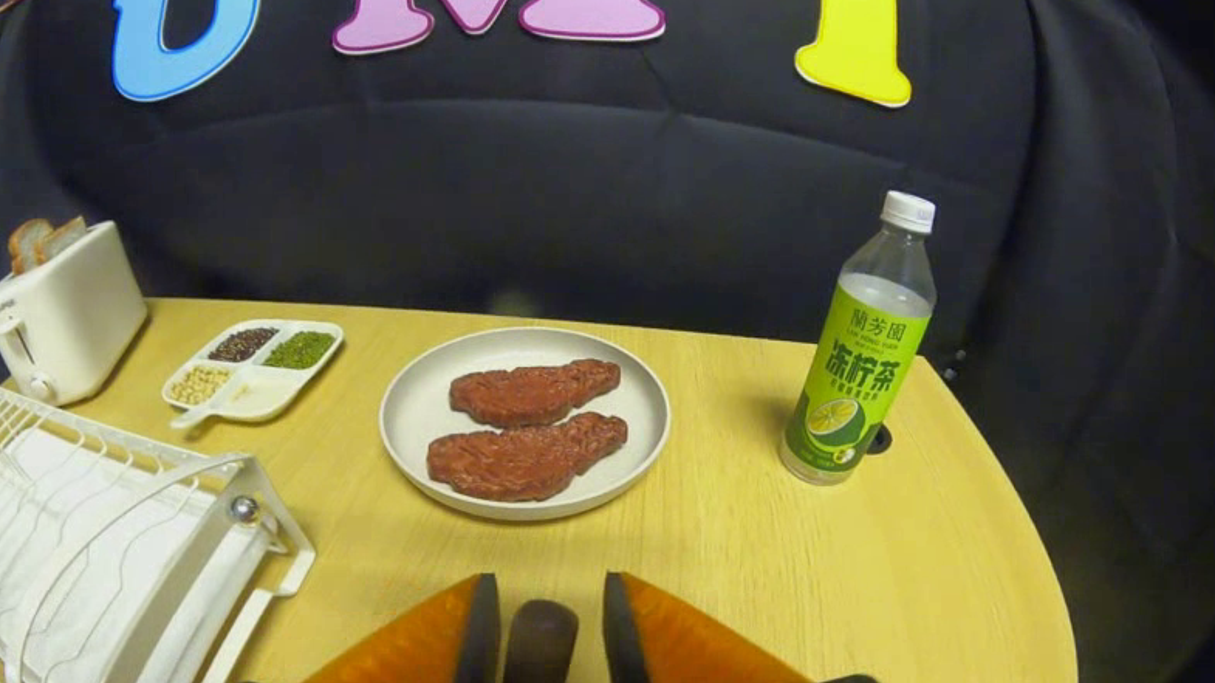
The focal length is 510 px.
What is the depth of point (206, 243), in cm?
54.2
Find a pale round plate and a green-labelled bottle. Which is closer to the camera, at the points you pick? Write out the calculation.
Pale round plate: at (417, 418), depth: about 34.7 cm
Green-labelled bottle: at (886, 295), depth: about 22.7 cm
Comparison: 22.7 < 34.7
Closer: green-labelled bottle
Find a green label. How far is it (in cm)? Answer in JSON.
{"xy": [864, 356], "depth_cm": 24.5}
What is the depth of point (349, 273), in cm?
56.4
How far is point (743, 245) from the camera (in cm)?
52.5
